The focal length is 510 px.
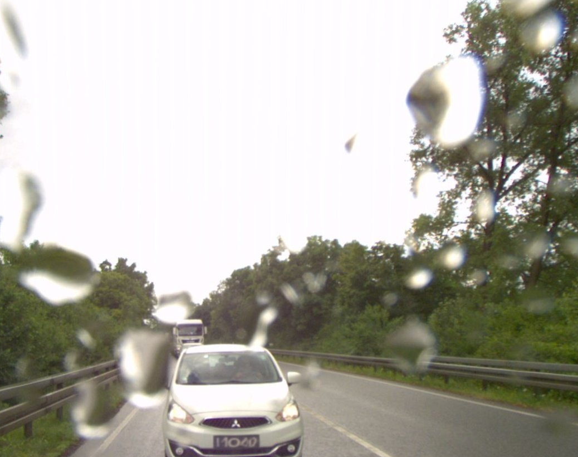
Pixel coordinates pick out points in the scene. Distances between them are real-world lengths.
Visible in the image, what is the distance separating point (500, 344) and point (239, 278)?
61.7 meters

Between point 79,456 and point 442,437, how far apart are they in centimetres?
574

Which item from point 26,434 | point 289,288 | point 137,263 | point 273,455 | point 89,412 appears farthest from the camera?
point 137,263

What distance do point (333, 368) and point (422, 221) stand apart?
15026 mm

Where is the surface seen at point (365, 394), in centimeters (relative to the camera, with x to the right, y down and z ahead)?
(208, 464, 1424)

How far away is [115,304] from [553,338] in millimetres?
45065

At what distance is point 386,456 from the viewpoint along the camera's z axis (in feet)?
22.6

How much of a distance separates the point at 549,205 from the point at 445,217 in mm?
5463

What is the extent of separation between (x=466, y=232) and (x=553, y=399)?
72.7 feet

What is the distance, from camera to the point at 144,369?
25261 mm

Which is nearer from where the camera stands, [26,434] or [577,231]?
[26,434]

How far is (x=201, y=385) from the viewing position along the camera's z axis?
720 centimetres

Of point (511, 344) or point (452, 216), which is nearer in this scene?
point (511, 344)

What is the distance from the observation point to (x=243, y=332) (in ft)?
241

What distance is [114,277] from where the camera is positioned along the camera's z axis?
49.3m

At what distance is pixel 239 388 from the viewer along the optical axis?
7032 mm

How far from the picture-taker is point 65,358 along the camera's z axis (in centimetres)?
1365

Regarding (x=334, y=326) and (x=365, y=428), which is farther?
(x=334, y=326)

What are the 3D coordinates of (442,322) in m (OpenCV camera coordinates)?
(5.77, 3.76, 20.85)

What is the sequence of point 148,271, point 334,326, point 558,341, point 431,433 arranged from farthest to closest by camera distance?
point 148,271 → point 334,326 → point 558,341 → point 431,433

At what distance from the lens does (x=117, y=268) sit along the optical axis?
5729cm

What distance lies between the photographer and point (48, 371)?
13.1 meters

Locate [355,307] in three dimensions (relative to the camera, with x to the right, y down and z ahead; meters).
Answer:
(4.28, 5.52, 35.93)
